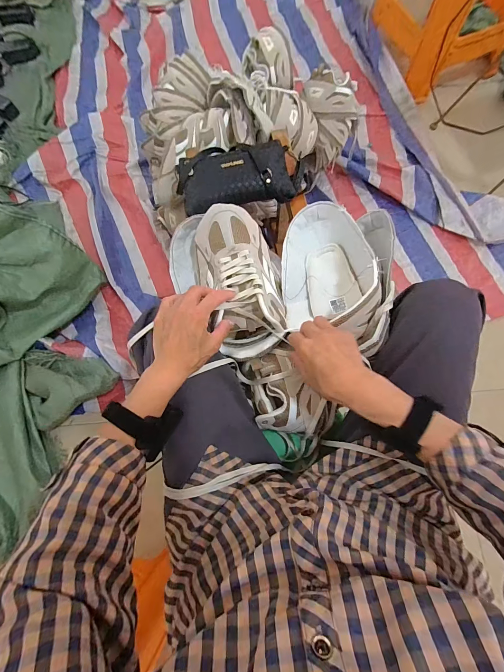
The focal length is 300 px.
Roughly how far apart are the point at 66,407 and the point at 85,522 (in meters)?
0.561

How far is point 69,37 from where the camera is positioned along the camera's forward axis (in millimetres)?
1156

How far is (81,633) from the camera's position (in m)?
0.204

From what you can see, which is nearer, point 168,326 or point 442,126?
point 168,326

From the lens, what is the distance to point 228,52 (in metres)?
1.150

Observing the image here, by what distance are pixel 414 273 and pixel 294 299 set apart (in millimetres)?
579

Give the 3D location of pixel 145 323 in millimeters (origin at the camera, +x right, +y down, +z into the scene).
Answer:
(-154, -19, 428)

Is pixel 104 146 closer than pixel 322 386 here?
No

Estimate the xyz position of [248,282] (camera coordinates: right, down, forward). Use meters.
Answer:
(-0.004, -0.080, 0.443)

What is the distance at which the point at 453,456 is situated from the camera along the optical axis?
11.35 inches

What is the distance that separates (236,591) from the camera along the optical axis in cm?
26.0

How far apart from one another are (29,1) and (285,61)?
51.46 inches

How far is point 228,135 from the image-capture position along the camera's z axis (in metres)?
0.665

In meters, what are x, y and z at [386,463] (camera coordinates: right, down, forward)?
(0.177, 0.169, 0.391)

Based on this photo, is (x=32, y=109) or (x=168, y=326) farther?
(x=32, y=109)

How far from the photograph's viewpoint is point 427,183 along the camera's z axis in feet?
3.048

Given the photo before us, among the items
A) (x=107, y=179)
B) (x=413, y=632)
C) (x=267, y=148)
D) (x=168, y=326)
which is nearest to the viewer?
(x=413, y=632)

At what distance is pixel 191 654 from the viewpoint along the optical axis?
0.197m

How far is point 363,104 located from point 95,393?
125.1 centimetres

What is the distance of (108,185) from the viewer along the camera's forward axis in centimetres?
97.8

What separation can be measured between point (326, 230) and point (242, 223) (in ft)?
0.538

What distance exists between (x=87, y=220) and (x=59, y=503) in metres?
0.911

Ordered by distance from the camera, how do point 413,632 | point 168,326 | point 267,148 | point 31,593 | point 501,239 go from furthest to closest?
point 501,239 > point 267,148 > point 168,326 > point 31,593 > point 413,632
